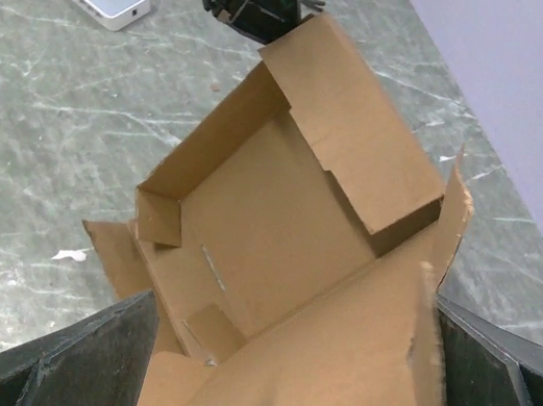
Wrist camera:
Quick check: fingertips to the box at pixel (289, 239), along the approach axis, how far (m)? 0.209
